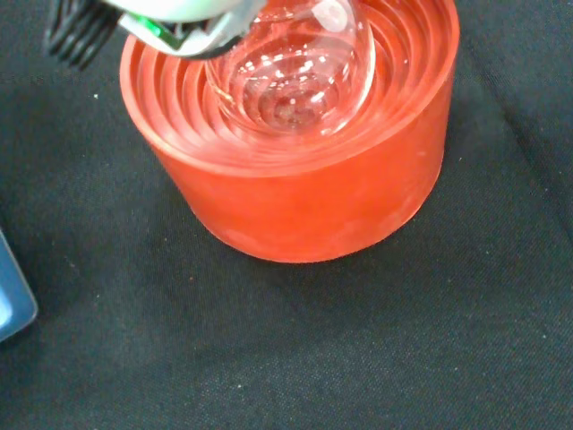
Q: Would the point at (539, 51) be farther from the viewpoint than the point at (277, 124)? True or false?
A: true
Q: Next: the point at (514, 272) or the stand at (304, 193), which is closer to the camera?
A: The stand at (304, 193) sits closer.
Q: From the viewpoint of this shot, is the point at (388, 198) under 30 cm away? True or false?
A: true
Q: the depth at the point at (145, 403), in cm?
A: Estimated at 16.1 cm.
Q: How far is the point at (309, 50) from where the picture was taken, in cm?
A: It's about 15.2 cm away.
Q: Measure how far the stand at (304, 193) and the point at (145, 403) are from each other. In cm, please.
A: Roughly 7.9 cm.
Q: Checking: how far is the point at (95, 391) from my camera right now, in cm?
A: About 16.4 cm from the camera.
